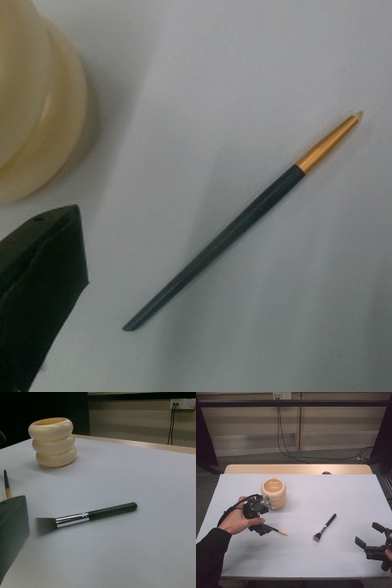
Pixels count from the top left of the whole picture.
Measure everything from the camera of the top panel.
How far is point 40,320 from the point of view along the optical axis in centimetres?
7.3

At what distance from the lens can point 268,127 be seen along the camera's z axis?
172 mm

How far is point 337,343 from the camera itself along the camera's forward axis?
15.4cm

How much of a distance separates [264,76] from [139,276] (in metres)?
0.116

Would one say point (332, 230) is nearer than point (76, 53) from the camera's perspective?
Yes

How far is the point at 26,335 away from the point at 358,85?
6.66 inches

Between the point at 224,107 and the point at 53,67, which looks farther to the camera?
the point at 224,107

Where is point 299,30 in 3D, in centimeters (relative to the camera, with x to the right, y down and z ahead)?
(5.2, -8.3, 17.6)

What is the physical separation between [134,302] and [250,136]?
98mm

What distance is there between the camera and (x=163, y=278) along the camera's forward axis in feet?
0.556

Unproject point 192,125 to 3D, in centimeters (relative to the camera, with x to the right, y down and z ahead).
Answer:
(-0.2, -3.6, 17.8)

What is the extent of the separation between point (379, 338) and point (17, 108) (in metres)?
0.177

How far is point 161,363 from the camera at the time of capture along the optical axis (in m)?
0.165

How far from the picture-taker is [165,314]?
16.7 centimetres

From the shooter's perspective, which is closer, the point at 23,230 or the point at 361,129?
the point at 23,230

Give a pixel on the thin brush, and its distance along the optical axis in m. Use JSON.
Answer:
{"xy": [246, 221], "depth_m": 0.165}

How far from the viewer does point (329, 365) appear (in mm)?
154

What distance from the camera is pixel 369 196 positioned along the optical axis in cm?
16.0
